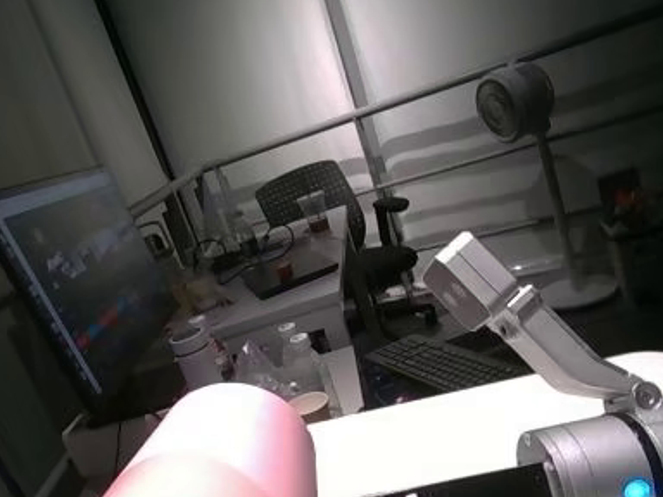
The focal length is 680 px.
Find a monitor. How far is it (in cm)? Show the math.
Location: (69, 276)
Edges: (34, 183), (139, 362)
Apparent span = sqrt((139 - 34)^2 + (362 - 183)^2) = 208 px
Physical span: about 36.6 cm
Distance = focal length * physical span / apparent span = 680 * 36.6 / 208 = 119.7 cm
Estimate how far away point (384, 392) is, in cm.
146.7
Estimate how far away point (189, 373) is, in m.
1.22
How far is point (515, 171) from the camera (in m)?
3.28
